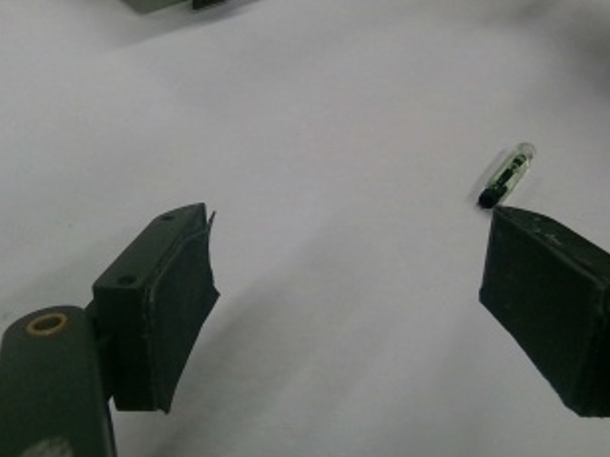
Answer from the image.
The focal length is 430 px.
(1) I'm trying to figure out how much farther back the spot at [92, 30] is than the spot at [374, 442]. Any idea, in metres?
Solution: about 0.062 m
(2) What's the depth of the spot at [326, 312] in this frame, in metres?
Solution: about 0.143 m
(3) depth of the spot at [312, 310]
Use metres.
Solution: about 0.142 m
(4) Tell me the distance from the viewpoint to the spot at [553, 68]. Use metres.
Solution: about 0.288 m
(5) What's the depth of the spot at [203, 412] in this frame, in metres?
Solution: about 0.116 m
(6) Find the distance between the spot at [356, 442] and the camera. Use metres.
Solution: about 0.123 m
